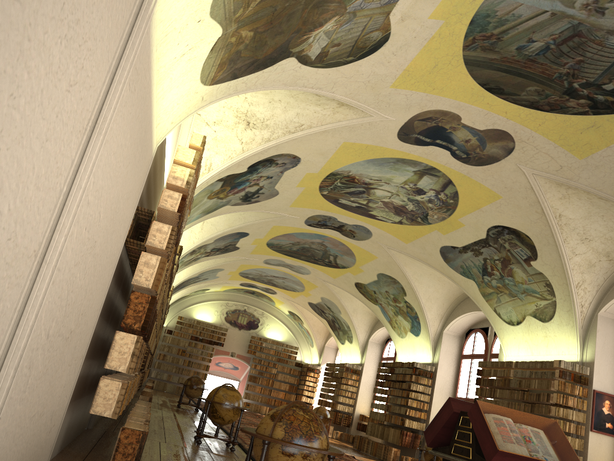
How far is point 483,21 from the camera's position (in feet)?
26.1

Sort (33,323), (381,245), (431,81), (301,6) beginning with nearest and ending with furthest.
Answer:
1. (33,323)
2. (301,6)
3. (431,81)
4. (381,245)

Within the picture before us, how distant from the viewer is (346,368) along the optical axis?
27829 millimetres

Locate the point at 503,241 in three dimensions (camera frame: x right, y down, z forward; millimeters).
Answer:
(5380, 13, 14519)

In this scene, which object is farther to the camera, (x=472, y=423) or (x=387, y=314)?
(x=387, y=314)

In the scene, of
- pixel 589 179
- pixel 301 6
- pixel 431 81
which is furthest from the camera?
pixel 589 179

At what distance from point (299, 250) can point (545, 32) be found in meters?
15.8

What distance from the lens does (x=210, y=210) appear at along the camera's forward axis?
1489cm

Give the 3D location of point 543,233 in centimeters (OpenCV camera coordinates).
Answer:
(587, -18, 1320)

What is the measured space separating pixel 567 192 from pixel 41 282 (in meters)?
11.3

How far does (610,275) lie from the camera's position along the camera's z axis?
13417mm

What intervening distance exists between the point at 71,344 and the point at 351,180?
10.5 metres

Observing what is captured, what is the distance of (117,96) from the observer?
12.9ft

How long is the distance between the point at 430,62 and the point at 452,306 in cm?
1348

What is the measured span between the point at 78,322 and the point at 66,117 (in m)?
2.67

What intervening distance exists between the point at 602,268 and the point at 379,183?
6.01m

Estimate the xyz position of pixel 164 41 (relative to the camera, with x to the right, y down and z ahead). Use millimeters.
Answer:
(-1346, -1882, 5024)

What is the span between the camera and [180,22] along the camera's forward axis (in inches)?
199

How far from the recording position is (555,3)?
7459mm

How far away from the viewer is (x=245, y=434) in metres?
16.9

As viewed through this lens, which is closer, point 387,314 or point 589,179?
point 589,179

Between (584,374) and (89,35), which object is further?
(584,374)

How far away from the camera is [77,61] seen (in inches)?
121
